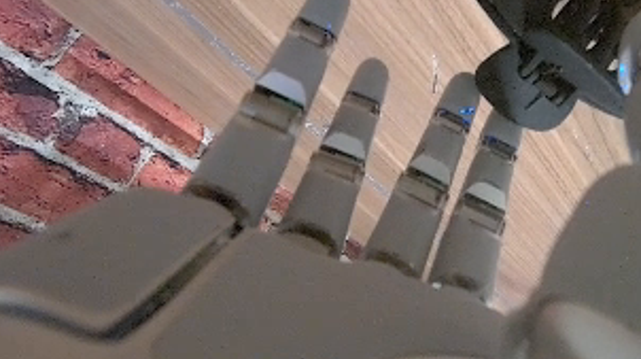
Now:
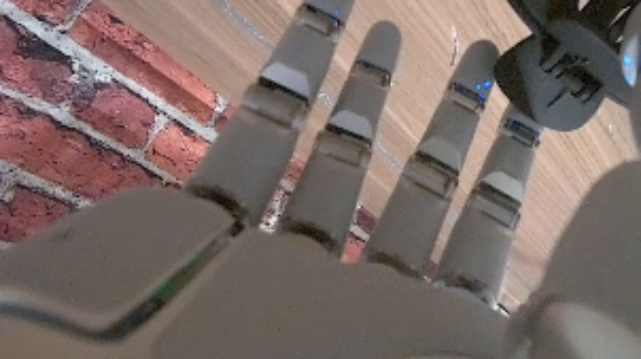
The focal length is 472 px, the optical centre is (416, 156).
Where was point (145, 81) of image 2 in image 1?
[131, 115]
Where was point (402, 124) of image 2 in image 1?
[388, 151]
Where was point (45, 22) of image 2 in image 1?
[32, 58]
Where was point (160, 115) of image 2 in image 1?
[145, 149]
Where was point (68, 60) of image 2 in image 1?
[55, 95]
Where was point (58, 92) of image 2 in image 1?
[43, 127]
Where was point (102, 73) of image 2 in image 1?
[89, 107]
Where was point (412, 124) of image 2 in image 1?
[397, 150]
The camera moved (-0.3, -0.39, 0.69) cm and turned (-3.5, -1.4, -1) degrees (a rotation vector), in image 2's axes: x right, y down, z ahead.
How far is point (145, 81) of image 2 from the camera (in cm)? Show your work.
In image 1: (131, 115)
Lens distortion: small
Without the rotation = (131, 115) rotated by (3.5, 1.4, 1) degrees = (145, 82)
Parallax in y = 82 - 81 = 1 px, too small to triangulate
Depth ≈ 59.2 cm
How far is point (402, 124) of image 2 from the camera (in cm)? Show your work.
In image 1: (388, 151)
Lens distortion: small
Without the rotation = (388, 151) rotated by (3.5, 1.4, 1) degrees = (400, 122)
Parallax in x = 400 - 402 = -2 px, too small to triangulate
Depth ≈ 40.3 cm
